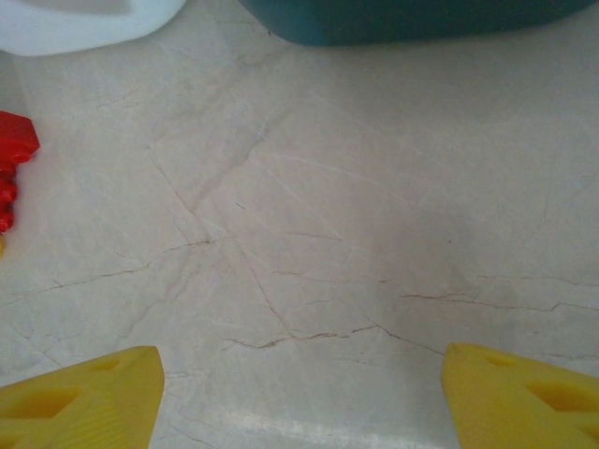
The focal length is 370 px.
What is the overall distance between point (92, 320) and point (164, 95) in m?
0.121

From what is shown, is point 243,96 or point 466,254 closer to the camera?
point 466,254

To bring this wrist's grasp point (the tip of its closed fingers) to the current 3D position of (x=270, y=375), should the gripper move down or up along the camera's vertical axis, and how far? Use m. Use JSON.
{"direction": "down", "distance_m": 0.029}

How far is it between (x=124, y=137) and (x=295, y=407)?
0.153 m

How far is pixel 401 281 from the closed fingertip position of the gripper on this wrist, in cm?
6.3

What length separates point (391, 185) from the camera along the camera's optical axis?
142mm

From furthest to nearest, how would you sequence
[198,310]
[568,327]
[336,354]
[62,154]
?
1. [62,154]
2. [198,310]
3. [336,354]
4. [568,327]

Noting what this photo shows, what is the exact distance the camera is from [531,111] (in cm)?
12.7

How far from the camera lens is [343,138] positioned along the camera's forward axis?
0.489ft

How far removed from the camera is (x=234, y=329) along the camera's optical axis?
0.163 meters

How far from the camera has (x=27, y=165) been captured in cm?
21.0

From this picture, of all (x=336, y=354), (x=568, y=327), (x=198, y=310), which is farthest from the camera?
(x=198, y=310)

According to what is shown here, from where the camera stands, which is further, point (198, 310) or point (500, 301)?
point (198, 310)

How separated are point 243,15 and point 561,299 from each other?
0.170 m

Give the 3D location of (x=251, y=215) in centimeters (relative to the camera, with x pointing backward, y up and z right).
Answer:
(-16.2, 0.4, -1.9)

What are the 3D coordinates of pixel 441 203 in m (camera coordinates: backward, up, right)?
(-0.136, 0.008, 0.054)

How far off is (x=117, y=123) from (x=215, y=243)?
0.085 metres

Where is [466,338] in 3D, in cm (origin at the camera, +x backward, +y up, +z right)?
(-13.2, -4.1, 6.2)

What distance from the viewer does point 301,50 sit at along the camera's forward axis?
0.511 ft

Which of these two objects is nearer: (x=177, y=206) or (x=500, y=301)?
(x=500, y=301)

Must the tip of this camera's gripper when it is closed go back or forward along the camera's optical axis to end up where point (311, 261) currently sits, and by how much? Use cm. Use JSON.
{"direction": "forward", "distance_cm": 5.9}

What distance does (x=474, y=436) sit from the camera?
0.078 meters

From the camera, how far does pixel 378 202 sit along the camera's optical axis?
0.471ft

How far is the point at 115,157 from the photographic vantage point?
0.188 m

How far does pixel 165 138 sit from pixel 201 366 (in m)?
0.109

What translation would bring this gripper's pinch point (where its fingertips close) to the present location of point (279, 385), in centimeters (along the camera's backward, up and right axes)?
(-6.3, -3.3, -0.8)

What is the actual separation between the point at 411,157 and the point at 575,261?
65mm
